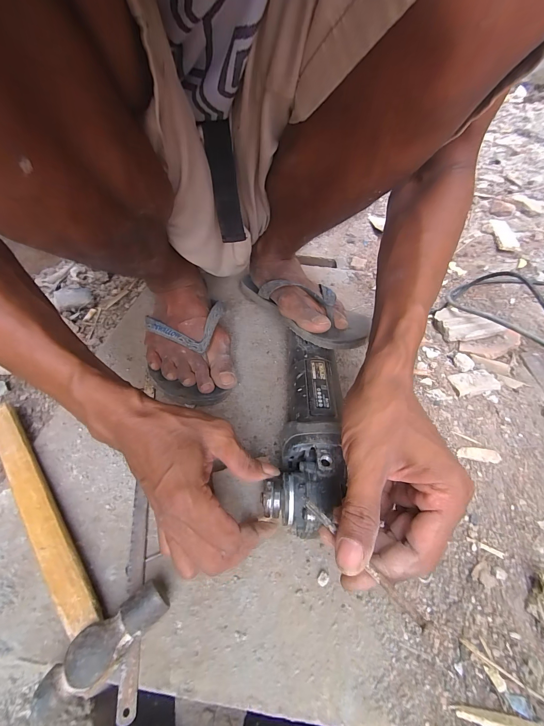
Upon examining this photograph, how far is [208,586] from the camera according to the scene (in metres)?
0.246

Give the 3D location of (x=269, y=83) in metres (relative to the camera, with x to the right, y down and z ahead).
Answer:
(-0.002, -0.180, 0.190)

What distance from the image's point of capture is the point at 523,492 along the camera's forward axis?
0.293m

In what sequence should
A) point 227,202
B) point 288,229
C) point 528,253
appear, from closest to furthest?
point 227,202
point 288,229
point 528,253

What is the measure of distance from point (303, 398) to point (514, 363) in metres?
0.308

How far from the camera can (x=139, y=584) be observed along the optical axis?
9.50 inches

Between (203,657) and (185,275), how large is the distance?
14.63 inches

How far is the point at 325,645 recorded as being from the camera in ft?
0.733

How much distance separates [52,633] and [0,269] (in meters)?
0.282

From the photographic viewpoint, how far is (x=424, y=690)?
20.8cm

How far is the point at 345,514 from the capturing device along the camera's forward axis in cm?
17.7

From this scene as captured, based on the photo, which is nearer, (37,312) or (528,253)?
(37,312)

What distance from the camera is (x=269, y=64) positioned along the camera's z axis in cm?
18.2

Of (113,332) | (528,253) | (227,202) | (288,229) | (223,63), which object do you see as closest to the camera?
(223,63)

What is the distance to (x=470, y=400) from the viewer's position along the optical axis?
36.3 centimetres

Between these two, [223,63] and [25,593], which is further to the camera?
[25,593]

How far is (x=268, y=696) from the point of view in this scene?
20.5 centimetres

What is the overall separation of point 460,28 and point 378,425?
181 mm

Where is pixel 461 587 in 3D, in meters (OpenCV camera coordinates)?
(0.156, 0.185, 0.243)

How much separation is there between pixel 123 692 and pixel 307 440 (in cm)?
21.4

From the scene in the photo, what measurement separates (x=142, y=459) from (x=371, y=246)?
0.590 meters

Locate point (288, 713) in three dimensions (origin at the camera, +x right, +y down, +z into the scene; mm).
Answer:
(11, 239, 201)

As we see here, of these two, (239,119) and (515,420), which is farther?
(515,420)
